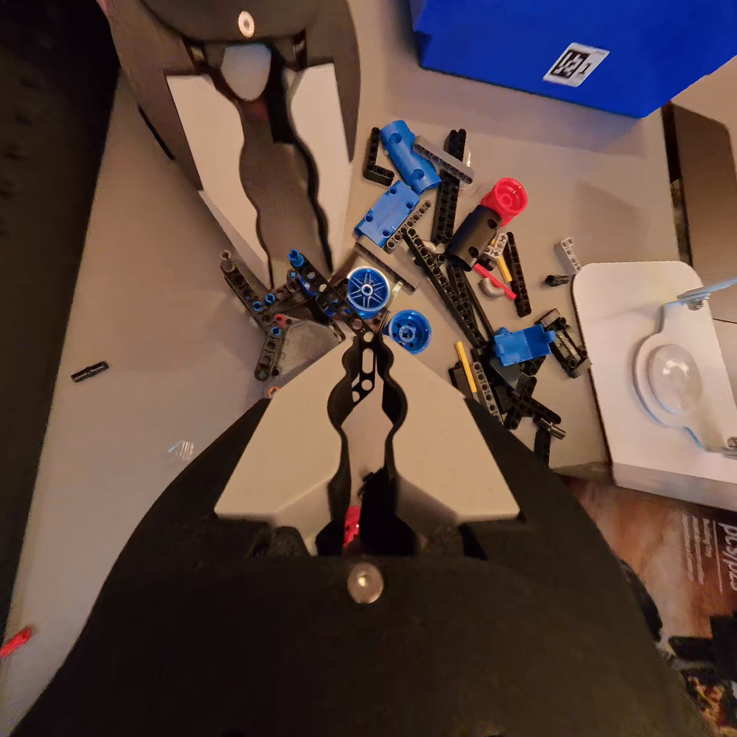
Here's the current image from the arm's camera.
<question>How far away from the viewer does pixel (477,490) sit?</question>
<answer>2.7 inches</answer>
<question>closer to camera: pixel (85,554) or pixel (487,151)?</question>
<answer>pixel (85,554)</answer>
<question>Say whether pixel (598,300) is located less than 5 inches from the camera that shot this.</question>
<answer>no</answer>
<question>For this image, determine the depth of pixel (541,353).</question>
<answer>9.2 inches</answer>
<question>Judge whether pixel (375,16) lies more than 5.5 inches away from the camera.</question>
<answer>yes</answer>
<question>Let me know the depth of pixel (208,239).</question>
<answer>7.9 inches</answer>
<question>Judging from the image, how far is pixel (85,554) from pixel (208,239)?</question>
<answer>7.5 inches</answer>
